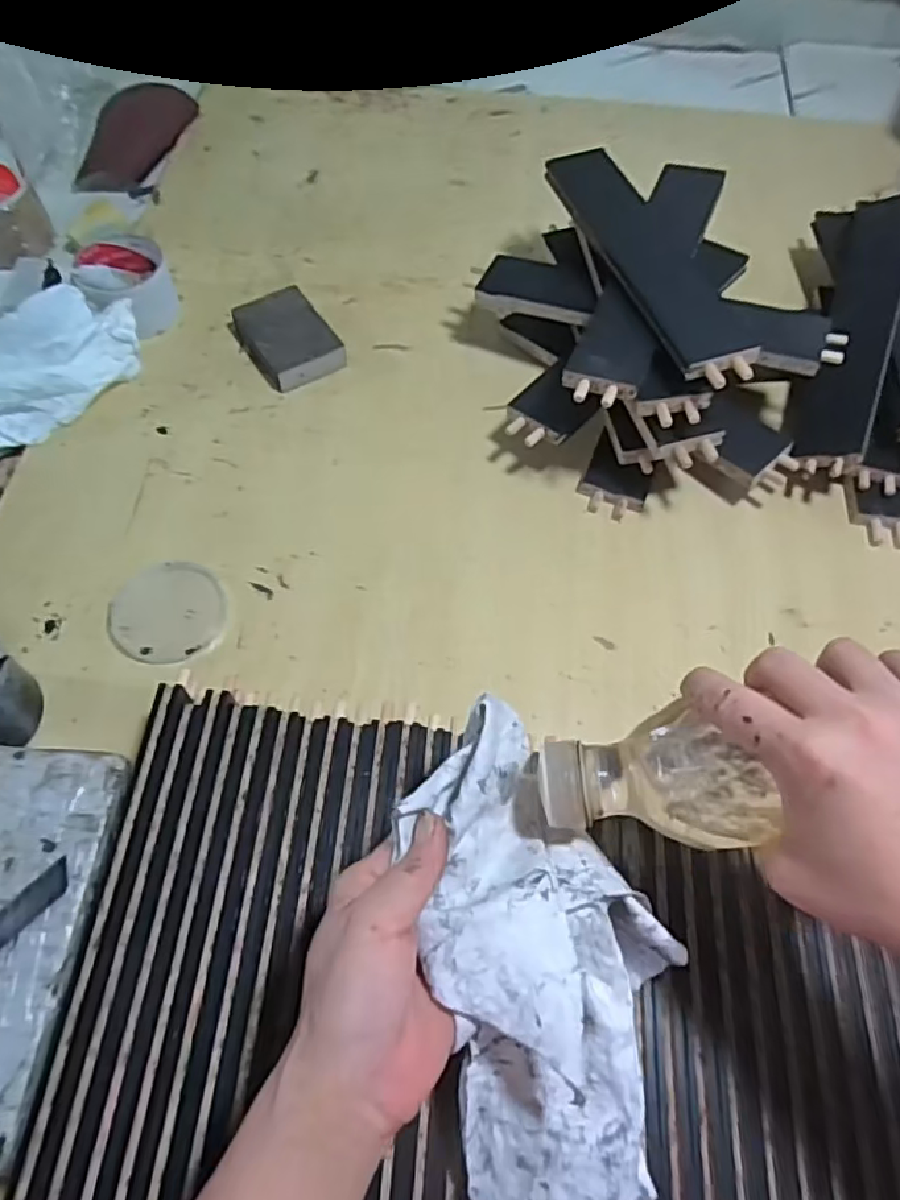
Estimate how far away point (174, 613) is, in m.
0.56
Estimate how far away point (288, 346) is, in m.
0.69
